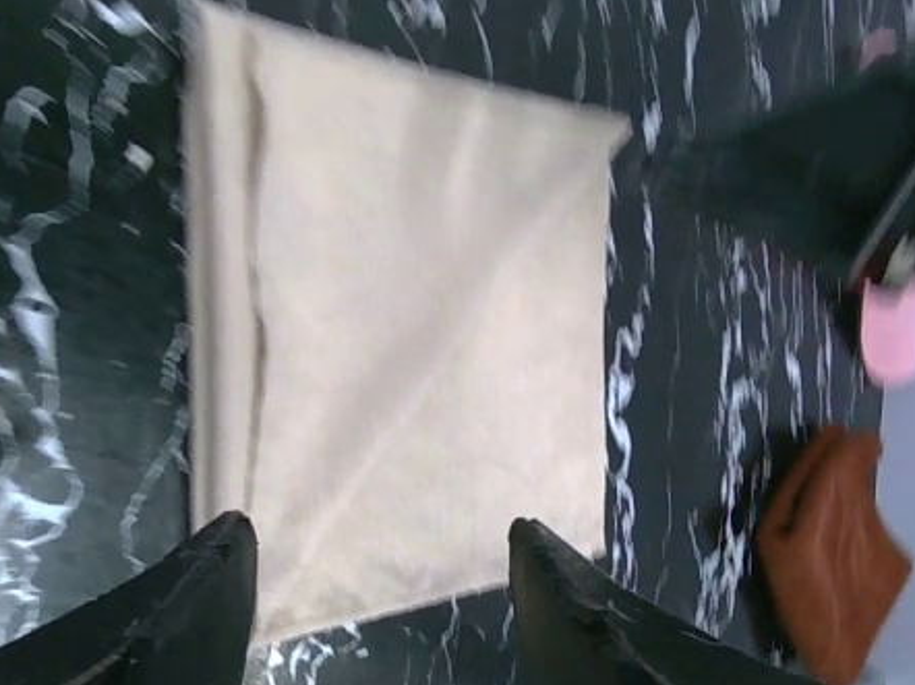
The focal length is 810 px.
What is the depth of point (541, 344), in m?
0.429
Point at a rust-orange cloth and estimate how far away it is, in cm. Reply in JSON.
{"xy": [835, 566], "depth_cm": 60.0}
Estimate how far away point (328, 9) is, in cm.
33.6
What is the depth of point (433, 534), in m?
0.386
